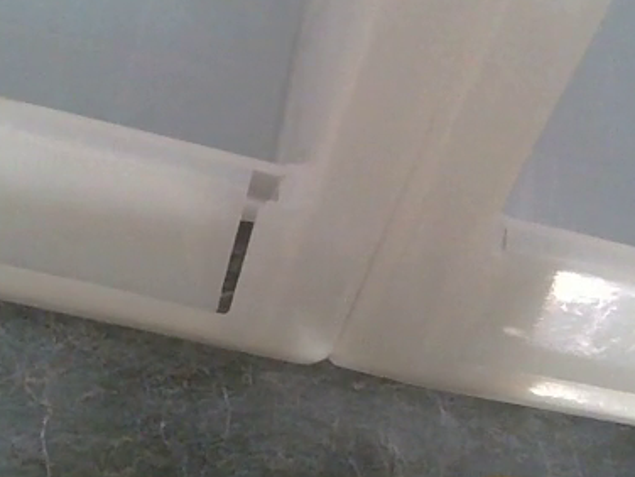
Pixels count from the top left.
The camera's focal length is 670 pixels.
Of the two, the spot at column 597, row 438 and the spot at column 19, row 401, the one nearest the camera is the spot at column 19, row 401.
Of the spot at column 384, row 313 and the spot at column 98, row 464, the more remote from the camera is the spot at column 98, row 464.
Relative to the camera, the spot at column 254, row 291 sits at a depth of 8.1 centimeters.
As the crow flies, the spot at column 597, row 438 to the spot at column 98, row 464 is 9.3 centimeters.
The camera sees the spot at column 438, row 396 at a depth of 12.4 centimeters.
